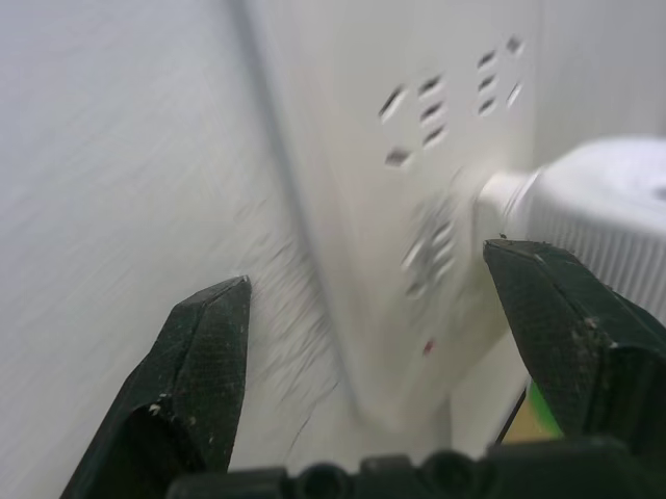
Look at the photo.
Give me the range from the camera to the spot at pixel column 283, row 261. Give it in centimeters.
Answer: 10.8 centimeters.
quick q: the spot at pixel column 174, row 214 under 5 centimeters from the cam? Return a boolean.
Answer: False
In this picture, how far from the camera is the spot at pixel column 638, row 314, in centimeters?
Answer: 6.4 centimeters.
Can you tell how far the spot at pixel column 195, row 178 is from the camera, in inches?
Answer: 3.6 inches.
